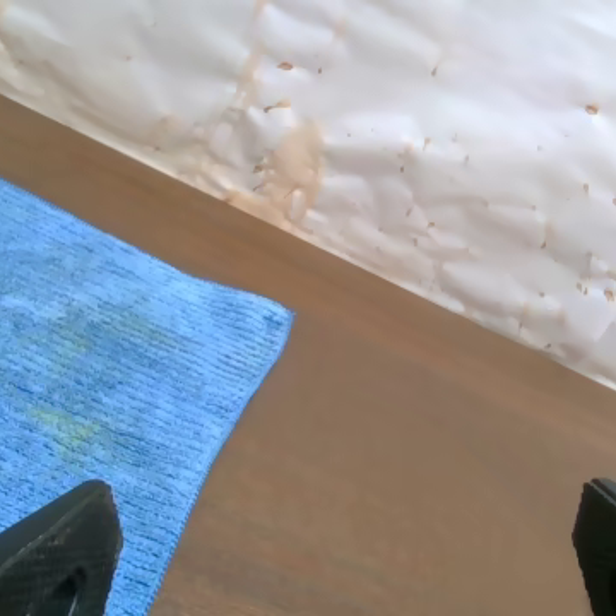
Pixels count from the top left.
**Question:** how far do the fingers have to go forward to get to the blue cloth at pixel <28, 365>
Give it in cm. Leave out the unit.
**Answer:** 18.5

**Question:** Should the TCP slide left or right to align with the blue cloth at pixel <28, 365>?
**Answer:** left

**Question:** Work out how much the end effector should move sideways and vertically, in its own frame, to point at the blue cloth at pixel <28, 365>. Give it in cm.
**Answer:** left 18.7; down 9.4

